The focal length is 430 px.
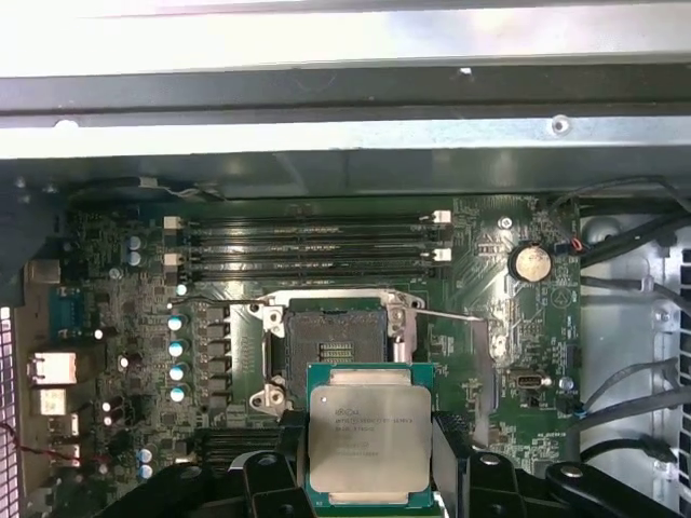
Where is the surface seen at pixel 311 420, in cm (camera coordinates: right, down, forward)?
(-1.2, 5.3, 14.5)

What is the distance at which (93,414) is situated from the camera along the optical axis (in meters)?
0.250

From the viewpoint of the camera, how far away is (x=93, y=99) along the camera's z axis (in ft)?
0.325

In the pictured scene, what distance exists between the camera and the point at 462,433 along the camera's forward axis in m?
0.126

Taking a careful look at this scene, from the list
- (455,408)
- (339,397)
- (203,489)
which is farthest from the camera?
(455,408)

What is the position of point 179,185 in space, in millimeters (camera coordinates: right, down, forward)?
(-87, -42, 223)

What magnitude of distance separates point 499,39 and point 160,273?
9.93 inches

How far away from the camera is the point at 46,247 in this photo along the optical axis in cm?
23.3

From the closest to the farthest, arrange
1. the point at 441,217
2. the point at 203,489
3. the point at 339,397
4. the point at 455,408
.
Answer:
1. the point at 203,489
2. the point at 339,397
3. the point at 441,217
4. the point at 455,408

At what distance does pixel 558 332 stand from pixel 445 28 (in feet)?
0.649

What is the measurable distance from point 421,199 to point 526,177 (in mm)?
62

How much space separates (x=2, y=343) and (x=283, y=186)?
0.531 ft

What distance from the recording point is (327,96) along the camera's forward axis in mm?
99

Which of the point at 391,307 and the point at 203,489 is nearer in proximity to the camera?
the point at 203,489

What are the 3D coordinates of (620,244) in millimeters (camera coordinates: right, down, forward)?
(166, -12, 256)

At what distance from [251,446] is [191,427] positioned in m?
0.038

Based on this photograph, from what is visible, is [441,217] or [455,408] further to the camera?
[455,408]

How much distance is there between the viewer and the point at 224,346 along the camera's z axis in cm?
24.6

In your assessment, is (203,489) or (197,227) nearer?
(203,489)

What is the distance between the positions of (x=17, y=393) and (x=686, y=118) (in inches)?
11.59

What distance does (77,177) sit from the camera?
0.185m

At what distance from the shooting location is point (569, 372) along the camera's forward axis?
25.1 centimetres

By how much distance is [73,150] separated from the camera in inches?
3.95
